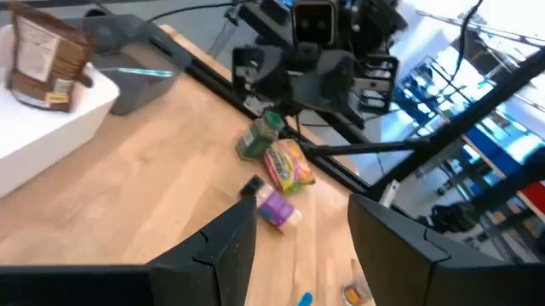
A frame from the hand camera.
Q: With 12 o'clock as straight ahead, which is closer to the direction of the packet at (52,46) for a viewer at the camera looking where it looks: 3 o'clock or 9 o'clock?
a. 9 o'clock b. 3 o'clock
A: a
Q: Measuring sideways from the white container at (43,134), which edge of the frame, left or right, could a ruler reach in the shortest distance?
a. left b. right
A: a
